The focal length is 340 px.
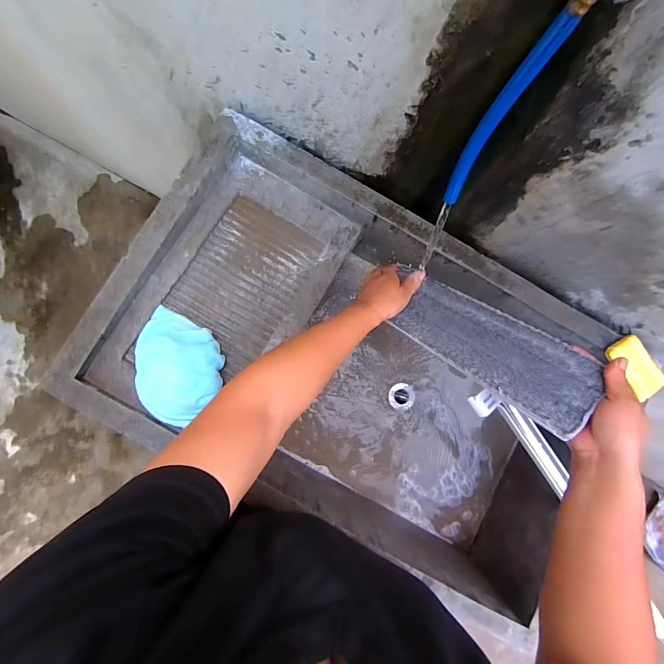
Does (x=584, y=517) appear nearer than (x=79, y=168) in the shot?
Yes

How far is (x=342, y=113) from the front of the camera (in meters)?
0.473

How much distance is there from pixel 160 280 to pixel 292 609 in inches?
19.55

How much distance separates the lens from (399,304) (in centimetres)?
50.9

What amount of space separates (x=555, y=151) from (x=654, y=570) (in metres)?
1.683

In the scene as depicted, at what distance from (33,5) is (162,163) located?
0.373 m

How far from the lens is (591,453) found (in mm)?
364

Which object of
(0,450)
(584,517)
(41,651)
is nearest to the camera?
(41,651)

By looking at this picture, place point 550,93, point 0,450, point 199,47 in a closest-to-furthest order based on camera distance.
point 550,93 < point 199,47 < point 0,450

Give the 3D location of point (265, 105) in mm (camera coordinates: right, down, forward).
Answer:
(-106, -361, 541)

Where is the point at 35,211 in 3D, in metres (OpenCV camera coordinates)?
(-1.124, -0.458, 1.286)

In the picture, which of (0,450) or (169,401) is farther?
(0,450)

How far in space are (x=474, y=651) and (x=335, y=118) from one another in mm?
602

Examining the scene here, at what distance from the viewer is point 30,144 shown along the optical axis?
4.230 feet

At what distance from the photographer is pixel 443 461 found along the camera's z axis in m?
0.725

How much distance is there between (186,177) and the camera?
0.541 meters

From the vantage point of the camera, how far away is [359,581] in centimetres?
25.1

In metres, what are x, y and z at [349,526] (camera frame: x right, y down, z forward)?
(0.028, 0.309, 0.538)

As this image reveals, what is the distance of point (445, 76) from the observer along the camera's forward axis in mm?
355

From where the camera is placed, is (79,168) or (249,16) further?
(79,168)

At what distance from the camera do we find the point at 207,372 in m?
0.522

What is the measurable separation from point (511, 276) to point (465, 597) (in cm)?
51.6

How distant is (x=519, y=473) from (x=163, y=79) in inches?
39.56
